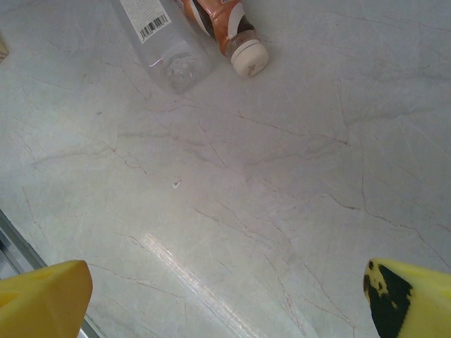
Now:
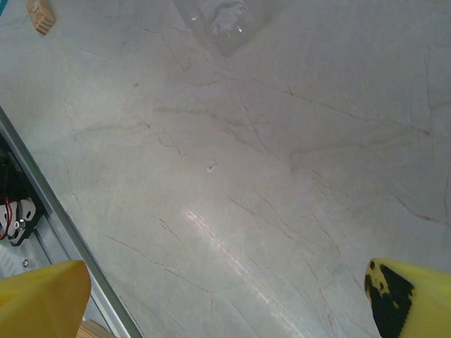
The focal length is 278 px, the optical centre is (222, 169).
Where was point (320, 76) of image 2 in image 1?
[263, 102]
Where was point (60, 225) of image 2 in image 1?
[19, 256]
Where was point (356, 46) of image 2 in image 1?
[288, 78]
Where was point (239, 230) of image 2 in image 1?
[206, 237]
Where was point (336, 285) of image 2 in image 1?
[291, 272]
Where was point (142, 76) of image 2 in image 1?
[105, 105]
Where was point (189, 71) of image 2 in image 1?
[150, 100]
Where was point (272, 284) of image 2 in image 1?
[238, 280]
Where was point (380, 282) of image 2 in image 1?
on the gripper
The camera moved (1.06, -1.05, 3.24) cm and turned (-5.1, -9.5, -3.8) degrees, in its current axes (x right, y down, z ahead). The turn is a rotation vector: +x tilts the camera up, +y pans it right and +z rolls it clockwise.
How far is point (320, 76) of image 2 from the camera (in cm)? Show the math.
Match in image 1: (263, 102)
Lens distortion: small
Corrected for the turn = (263, 102) rotated by (5.1, 9.5, 3.8) degrees = (319, 76)
Shift in x = 319 - 320 = -1 px, too small to triangulate
Estimated depth ≈ 21.2 cm
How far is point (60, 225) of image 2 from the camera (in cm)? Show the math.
Match in image 1: (19, 256)
Lens distortion: small
Corrected for the turn = (19, 256) rotated by (5.1, 9.5, 3.8) degrees = (82, 212)
Shift in x = 82 - 60 = 22 px
Pixels from centre = 82 - 222 = -140 px
Depth = (focal length * move right - pixels from centre * move ahead) / shift = (278 * 1.06 - (-140) * 3.24) / 22 = (294.68 - (-453.6)) / 22 = 748.28 / 22 = 34.0 cm
